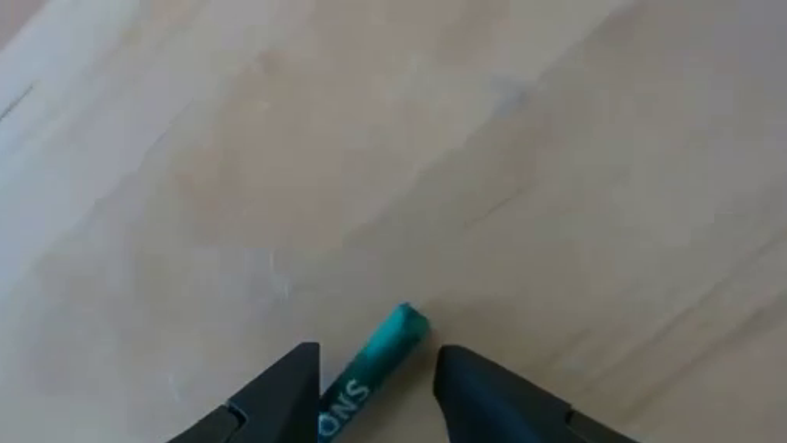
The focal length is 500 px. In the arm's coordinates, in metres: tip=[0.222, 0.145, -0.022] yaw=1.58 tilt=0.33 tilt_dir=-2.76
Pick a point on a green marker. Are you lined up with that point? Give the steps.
Green marker: pixel (374, 369)
Spot straight below the gripper: (392, 370)
Gap right in the picture ≈ -0.003 m
Gap up in the picture ≈ 0.002 m
Picture right, in the arm's axes = (cos(yaw), sin(yaw)) = (cos(1.58), sin(1.58)) = (-0.009, 1.000)
Picture up, in the arm's axes = (-sin(yaw), cos(yaw)) = (-1.000, -0.009)
Move = gap right × picture right + gap up × picture up = -0.003 × (-0.009, 1.000) + 0.002 × (-1.000, -0.009) = (-0.002, -0.003) m
New position = tip + move = (0.222, 0.145) + (-0.002, -0.003) = (0.220, 0.142) m
Distance to move = √((-0.002)² + (-0.003)²) = 0.004 m
Lined up (within 0.02 m)? 0.004 < 0.02, so yes
